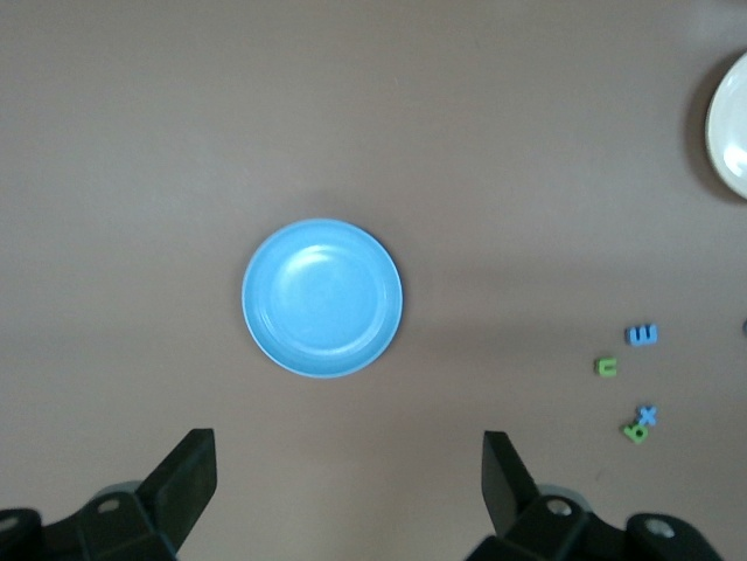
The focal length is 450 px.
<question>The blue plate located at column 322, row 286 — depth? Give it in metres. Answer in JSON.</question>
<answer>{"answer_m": 0.584}</answer>
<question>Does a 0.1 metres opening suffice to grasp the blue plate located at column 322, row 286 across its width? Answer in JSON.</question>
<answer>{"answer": false}</answer>
